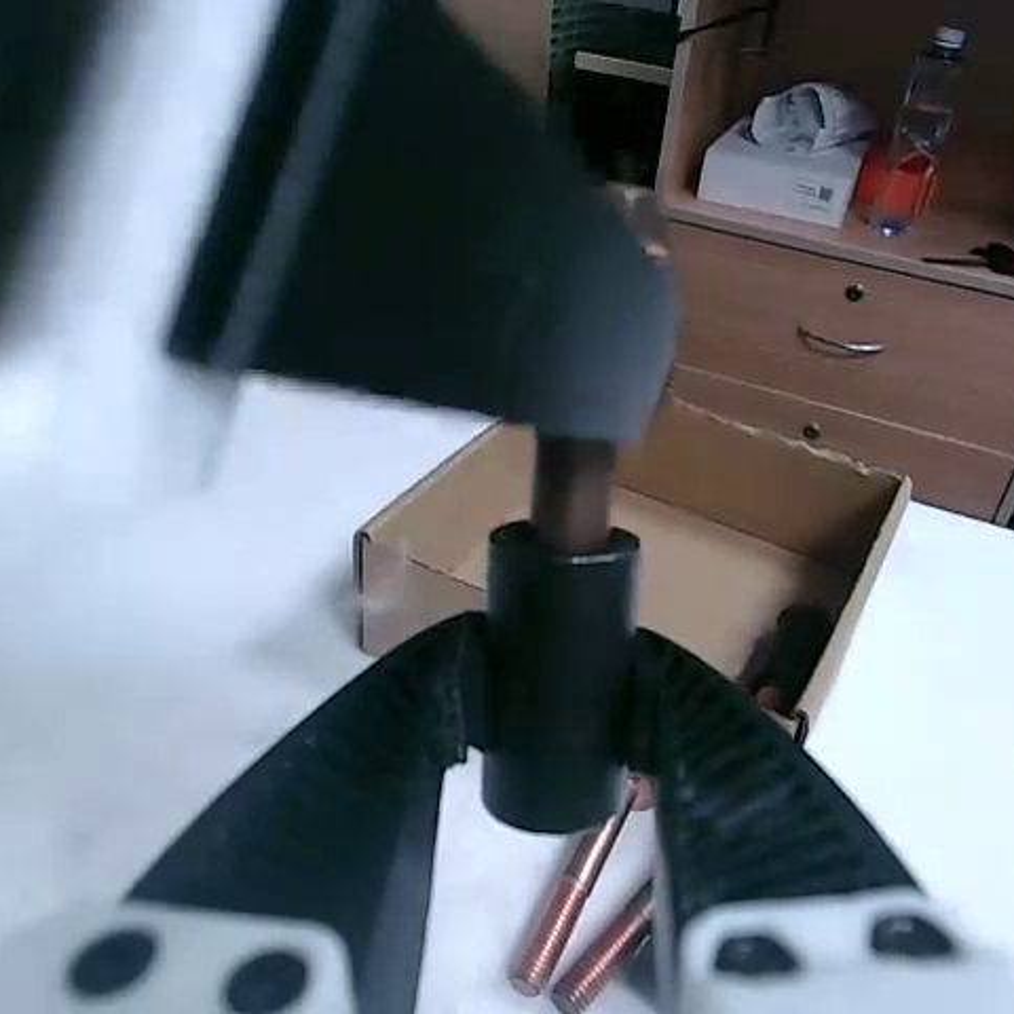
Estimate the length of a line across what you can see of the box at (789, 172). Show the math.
Physical size: about 18.2 cm
Endpoints: (705, 154), (854, 186)
Apparent size = sqrt((854 - 705)^2 + (186 - 154)^2) = 152 px
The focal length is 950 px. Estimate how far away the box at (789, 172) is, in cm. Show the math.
Distance from the camera = focal length * physical size / apparent size = 950 * 18.2 / 152 = 113.8 cm
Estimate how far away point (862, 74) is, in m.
1.247
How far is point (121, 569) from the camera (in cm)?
34.6
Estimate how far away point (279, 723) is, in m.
0.297
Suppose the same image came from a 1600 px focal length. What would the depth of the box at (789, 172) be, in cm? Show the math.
Distance from the camera = focal length * physical size / apparent size = 1600 * 18.2 / 152 = 191.6 cm
